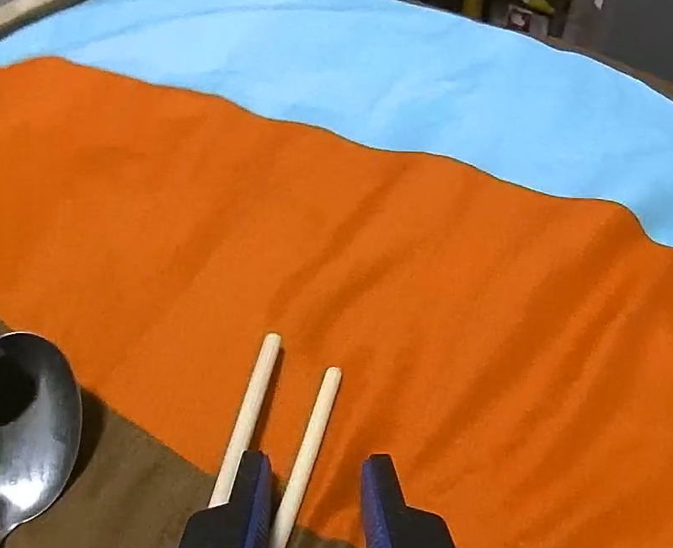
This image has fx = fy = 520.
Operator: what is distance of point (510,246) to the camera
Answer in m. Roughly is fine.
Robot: Around 0.18 metres.
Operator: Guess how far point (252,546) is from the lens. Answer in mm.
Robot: Close to 82 millimetres.
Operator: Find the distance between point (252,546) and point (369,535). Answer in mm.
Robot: About 28 millimetres.
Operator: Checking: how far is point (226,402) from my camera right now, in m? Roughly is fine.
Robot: I'd estimate 0.13 metres.
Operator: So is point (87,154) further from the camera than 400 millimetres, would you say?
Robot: no
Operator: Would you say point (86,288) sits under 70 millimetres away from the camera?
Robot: no
